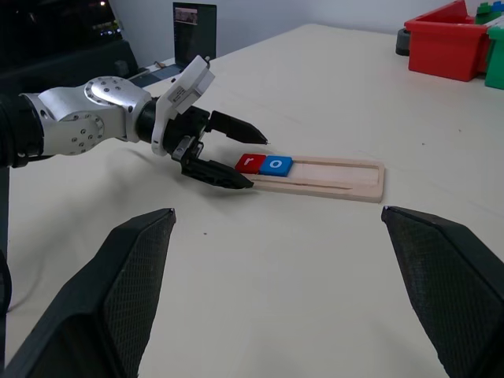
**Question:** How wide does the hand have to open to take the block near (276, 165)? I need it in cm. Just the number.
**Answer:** 3.3

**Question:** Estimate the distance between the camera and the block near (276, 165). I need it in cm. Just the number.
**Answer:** 36.0

